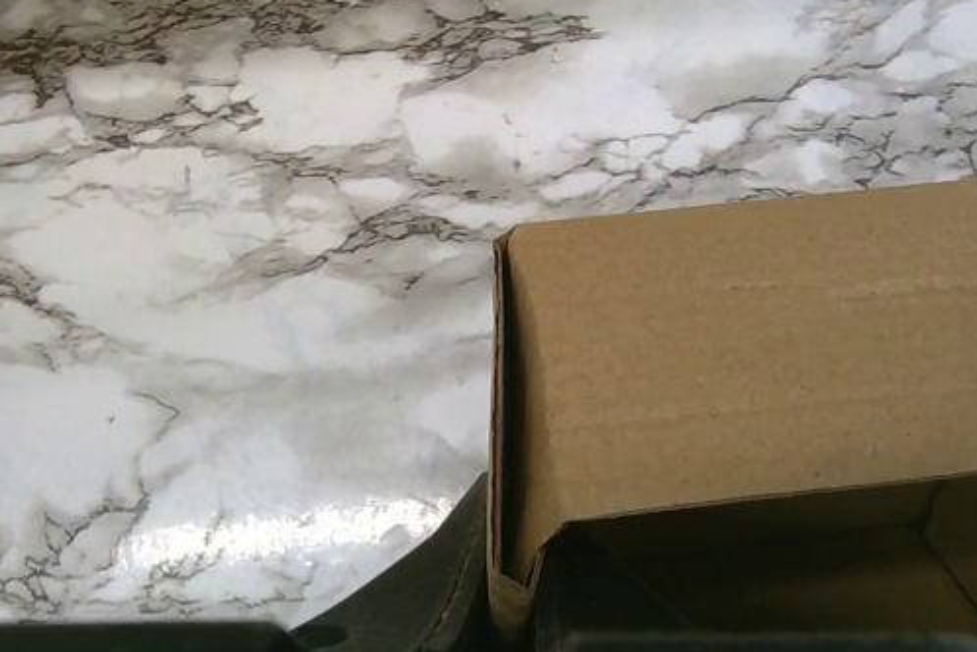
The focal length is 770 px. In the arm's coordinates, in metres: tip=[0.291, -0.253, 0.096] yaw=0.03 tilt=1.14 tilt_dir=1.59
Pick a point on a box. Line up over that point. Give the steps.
Box: pixel (877, 409)
Spot straight below the gripper: (521, 495)
Offset right in the image ≈ 0.044 m
Offset up in the image ≈ 0.003 m
Image right, in the arm's axes = (cos(yaw), sin(yaw)) = (cos(0.03), sin(0.03)) = (1.000, 0.030)
Image up, in the arm's axes = (-sin(yaw), cos(yaw)) = (-0.030, 1.000)
Move = offset right * image right + offset up * image up = 0.044 * (1.000, 0.030) + 0.003 * (-0.030, 1.000) = (0.044, 0.004) m
Goal = tip + move = (0.291, -0.253) + (0.044, 0.004) = (0.335, -0.249) m
Distance to move = sqrt(0.044^2 + 0.004^2) = 0.044 m
Lined up before the move (within 0.02 m)? 0.044 >= 0.02, so no
